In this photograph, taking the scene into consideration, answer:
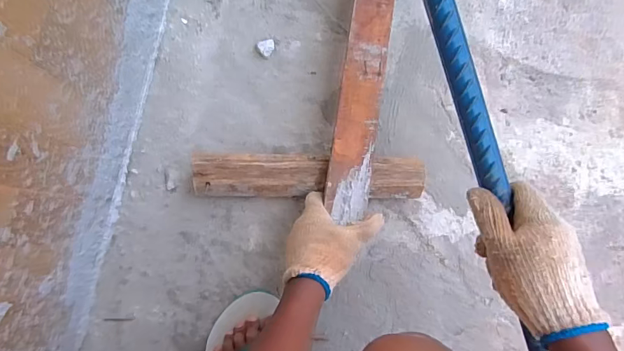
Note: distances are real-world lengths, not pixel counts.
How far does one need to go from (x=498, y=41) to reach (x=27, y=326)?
75.3 centimetres

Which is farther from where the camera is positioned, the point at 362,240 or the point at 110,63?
the point at 362,240

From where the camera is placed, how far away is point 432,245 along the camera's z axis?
650mm

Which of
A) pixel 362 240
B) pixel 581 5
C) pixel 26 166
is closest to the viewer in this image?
pixel 26 166

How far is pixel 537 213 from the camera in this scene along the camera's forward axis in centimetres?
35.8

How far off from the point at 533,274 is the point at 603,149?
48.4 cm

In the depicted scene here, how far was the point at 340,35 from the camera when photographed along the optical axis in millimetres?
667

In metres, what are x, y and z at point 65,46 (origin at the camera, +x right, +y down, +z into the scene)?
(-0.221, -0.116, 0.370)

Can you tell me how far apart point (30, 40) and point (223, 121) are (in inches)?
13.04

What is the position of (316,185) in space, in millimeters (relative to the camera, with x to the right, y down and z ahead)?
(6, 15, 595)

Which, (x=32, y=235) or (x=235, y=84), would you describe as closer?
(x=32, y=235)

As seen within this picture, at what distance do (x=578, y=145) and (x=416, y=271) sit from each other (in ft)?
1.136

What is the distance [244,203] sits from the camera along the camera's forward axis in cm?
63.2

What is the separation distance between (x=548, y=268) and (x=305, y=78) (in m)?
0.446

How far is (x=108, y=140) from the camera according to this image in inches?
19.35

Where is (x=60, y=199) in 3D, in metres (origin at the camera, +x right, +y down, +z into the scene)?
(-0.253, 0.024, 0.414)

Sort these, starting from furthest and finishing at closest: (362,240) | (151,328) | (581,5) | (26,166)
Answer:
(581,5) → (151,328) → (362,240) → (26,166)

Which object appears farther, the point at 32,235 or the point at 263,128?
the point at 263,128

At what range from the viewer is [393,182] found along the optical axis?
60.5 cm

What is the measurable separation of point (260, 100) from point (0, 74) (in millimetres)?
380

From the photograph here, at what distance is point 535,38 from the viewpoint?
69.7cm

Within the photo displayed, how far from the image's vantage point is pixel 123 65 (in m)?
0.491

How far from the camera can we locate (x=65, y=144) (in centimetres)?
40.1
